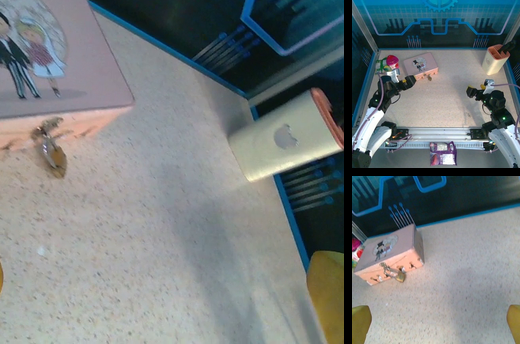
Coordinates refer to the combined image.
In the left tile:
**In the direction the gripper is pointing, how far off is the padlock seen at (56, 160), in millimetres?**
233 millimetres

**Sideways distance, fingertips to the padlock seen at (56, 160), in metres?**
0.11 metres to the left

